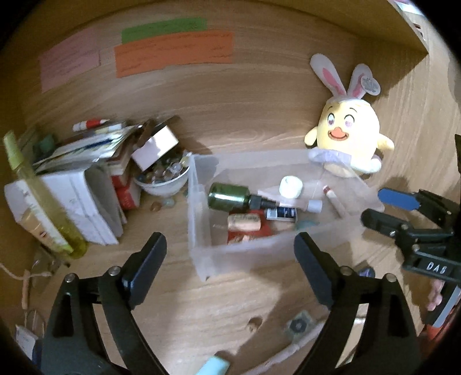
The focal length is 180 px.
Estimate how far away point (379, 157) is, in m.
0.282
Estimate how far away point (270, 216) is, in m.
0.258
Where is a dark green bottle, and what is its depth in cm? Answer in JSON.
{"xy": [229, 197], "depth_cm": 24.4}
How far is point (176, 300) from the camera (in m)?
0.171
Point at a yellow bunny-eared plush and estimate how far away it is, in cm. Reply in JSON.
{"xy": [348, 138], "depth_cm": 27.8}
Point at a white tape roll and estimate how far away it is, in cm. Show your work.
Pixel: (290, 187)
Opposite edges: (279, 184), (302, 190)
Span in pixels = √((302 − 279)² + (190 − 184)²) = 24 px
True span ≈ 4.1 cm
Distance = focal length × true span / span in pixels = 180 × 4.1 / 24 = 30.7 cm
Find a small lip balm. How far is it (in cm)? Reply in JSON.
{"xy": [334, 200], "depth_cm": 27.9}
